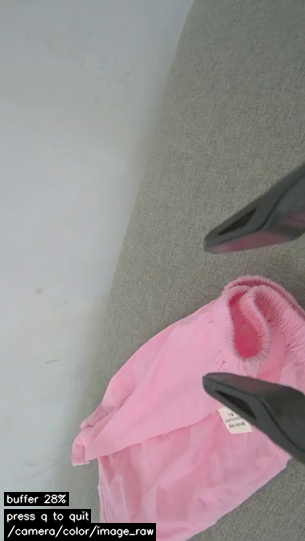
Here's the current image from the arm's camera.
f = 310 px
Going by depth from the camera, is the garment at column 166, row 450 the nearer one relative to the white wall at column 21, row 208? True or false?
True.
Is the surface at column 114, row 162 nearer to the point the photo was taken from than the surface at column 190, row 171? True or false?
False.
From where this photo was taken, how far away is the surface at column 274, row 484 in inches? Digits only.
8.2
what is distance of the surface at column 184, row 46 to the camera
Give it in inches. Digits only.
14.7
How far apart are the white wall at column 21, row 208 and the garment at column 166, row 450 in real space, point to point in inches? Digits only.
12.7
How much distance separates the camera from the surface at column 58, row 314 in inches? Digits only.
19.1
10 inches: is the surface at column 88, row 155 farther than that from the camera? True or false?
True.
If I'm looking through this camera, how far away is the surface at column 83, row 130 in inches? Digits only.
17.0
